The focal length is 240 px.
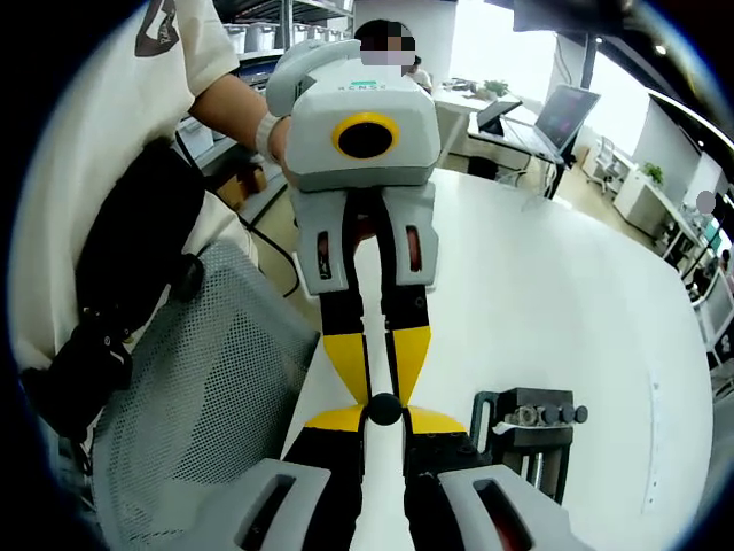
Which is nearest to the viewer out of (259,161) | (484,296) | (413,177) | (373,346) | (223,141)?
(413,177)

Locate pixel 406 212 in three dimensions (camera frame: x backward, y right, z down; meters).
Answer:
(-0.131, 0.016, -0.044)

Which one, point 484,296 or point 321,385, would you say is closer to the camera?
point 321,385

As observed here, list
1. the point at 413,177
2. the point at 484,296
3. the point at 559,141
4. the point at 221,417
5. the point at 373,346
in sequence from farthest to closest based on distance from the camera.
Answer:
the point at 559,141 → the point at 484,296 → the point at 373,346 → the point at 221,417 → the point at 413,177

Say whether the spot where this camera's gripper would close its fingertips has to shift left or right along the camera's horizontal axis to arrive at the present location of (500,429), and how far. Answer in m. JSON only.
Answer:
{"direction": "right", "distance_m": 0.110}

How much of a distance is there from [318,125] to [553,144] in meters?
0.73

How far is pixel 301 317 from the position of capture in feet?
0.88

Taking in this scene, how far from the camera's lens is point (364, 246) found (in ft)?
1.18

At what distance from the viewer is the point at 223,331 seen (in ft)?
0.61

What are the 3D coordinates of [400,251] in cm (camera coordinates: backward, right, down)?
(-12.8, 1.2, -2.1)

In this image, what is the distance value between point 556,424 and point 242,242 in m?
0.36

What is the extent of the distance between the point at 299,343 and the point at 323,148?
22.3 centimetres

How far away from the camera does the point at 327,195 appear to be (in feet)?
0.41

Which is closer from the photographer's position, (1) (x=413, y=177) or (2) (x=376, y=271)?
(1) (x=413, y=177)

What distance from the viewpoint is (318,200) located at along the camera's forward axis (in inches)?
4.93

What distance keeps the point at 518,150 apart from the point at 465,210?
283 mm

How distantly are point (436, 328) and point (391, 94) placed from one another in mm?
248

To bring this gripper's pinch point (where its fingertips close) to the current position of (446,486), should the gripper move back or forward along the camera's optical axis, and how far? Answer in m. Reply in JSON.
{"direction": "back", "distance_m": 0.080}

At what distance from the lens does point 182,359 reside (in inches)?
5.87

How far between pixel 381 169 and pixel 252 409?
0.25m

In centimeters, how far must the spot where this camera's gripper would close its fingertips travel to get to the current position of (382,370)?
12.6

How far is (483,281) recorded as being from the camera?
12.68 inches

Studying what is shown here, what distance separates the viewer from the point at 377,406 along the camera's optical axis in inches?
4.54

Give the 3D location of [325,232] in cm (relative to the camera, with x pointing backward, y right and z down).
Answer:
(-12.5, -2.8, -3.1)

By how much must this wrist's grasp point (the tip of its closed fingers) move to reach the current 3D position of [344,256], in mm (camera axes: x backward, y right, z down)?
(0, -21, -80)

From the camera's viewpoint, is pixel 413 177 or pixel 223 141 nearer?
pixel 413 177

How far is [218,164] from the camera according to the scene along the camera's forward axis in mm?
1214
